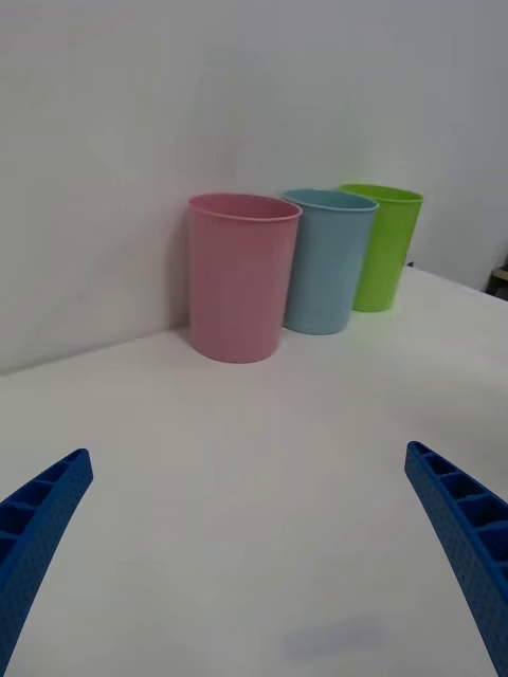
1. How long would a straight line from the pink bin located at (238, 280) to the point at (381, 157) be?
50.3 cm
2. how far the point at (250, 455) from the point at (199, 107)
47.9 cm
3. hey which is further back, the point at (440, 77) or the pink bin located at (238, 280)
The point at (440, 77)
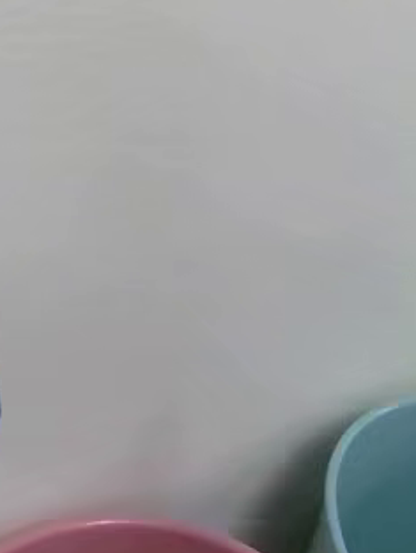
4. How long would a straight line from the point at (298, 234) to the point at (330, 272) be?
3.1 cm
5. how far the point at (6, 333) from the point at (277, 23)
12.7 cm
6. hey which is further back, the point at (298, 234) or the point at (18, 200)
The point at (298, 234)
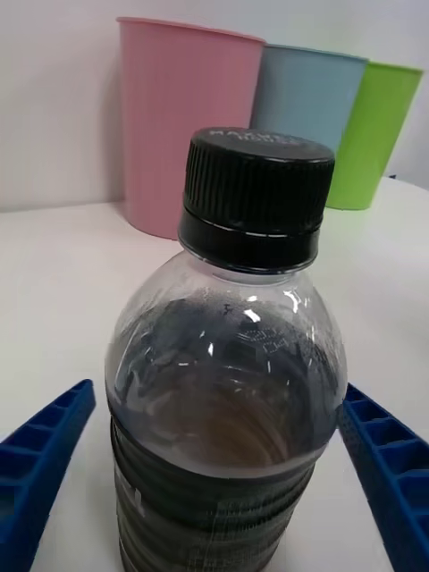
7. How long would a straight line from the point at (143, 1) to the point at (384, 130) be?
39.1 cm
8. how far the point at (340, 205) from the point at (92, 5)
46.1 cm
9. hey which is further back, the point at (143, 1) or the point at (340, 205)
The point at (340, 205)
